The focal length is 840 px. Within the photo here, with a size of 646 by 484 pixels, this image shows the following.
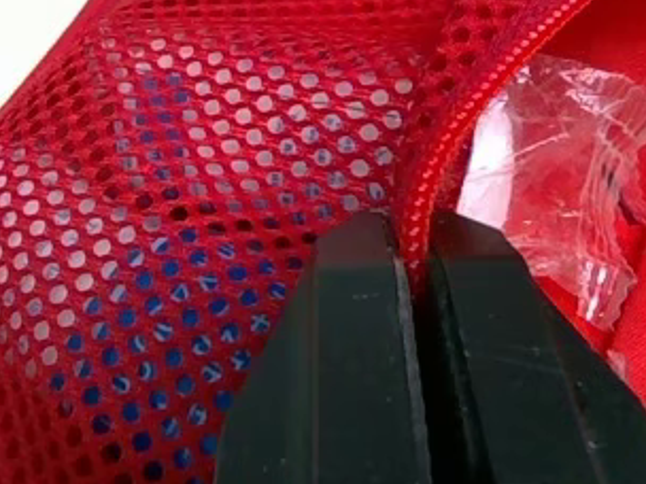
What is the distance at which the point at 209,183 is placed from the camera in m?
0.112

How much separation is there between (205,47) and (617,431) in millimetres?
88

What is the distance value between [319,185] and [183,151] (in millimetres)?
21

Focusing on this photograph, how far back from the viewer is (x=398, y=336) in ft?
0.223

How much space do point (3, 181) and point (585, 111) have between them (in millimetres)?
86

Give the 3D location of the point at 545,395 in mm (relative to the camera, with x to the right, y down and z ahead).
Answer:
(16, 11, 63)

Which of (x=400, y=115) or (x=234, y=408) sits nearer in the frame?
(x=234, y=408)

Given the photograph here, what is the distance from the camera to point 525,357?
0.066 meters

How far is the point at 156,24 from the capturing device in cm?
13.4

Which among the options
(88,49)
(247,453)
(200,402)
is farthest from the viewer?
(88,49)

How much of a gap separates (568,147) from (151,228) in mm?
58

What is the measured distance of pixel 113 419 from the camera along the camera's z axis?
98mm

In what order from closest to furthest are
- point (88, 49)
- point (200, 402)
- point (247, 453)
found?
point (247, 453), point (200, 402), point (88, 49)

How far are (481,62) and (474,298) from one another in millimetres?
40

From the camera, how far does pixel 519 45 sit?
0.327ft

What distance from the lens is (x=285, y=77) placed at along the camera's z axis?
12.0 cm

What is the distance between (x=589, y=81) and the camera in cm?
12.2

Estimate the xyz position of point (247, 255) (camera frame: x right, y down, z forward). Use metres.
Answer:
(-0.009, 0.002, 0.105)

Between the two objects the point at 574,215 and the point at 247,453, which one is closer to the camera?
the point at 247,453

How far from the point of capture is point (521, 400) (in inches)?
2.47

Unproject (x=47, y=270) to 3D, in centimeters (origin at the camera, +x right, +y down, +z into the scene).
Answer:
(-3.6, 0.4, 11.1)

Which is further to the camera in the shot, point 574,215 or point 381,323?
point 574,215
